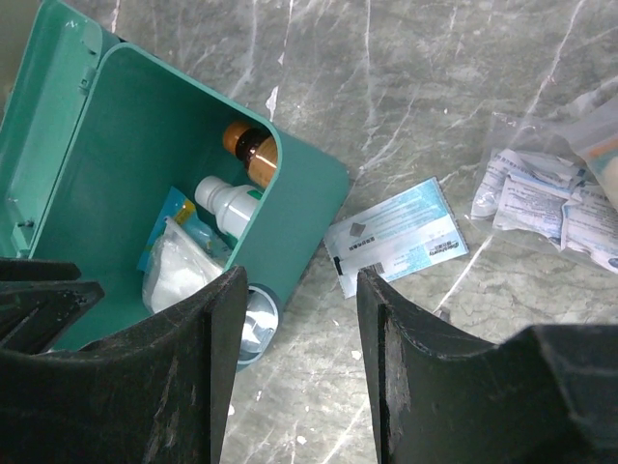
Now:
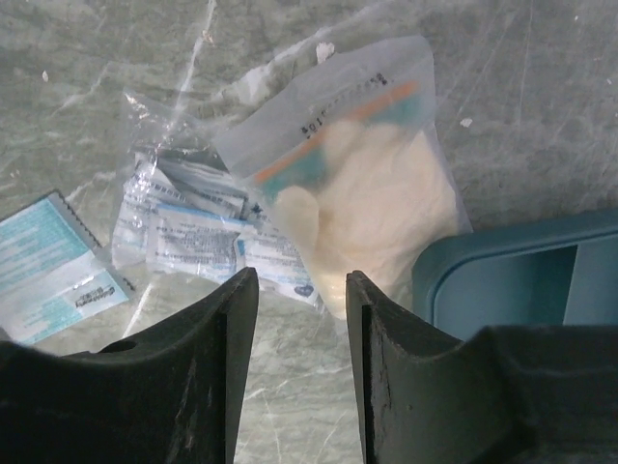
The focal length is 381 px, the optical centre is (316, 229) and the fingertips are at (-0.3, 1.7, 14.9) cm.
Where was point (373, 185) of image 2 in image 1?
out of view
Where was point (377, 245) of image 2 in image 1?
out of view
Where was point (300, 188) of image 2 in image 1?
out of view
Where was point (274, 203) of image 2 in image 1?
[602, 171]
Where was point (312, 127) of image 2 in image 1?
out of view
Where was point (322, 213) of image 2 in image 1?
out of view
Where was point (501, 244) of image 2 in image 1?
out of view
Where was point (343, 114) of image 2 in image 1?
out of view
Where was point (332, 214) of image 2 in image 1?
out of view
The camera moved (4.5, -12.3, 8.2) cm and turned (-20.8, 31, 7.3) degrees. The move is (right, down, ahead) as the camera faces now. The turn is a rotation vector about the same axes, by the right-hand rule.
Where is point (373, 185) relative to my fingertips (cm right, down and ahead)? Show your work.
Same point in image 1: out of view, so can't triangulate
Depth: about 16.0 cm
Right of the camera = (x - centre x) * depth / focal length = (373 - 316) * 16.0 / 381 = 2.4 cm
Down from the camera = (y - centre y) * depth / focal length = (185 - 229) * 16.0 / 381 = -1.8 cm
Offset = (right, down, depth) - fingertips = (2.4, -1.8, 16.0) - (-0.3, 1.7, 14.9) = (2.7, -3.5, 1.1) cm
Between the fingers? no
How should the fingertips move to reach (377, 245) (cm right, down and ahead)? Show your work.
Same point in image 1: out of view, so can't triangulate
Depth: about 16.9 cm
Right of the camera = (x - centre x) * depth / focal length = (377 - 316) * 16.9 / 381 = 2.7 cm
Down from the camera = (y - centre y) * depth / focal length = (245 - 229) * 16.9 / 381 = 0.7 cm
Offset = (right, down, depth) - fingertips = (2.7, 0.7, 16.9) - (-0.3, 1.7, 14.9) = (3.0, -1.0, 2.0) cm
Between the fingers? no
